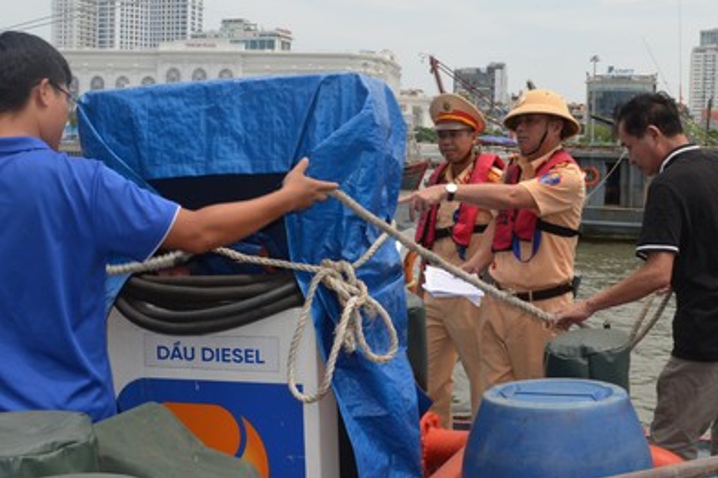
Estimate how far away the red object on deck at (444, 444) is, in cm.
338.9
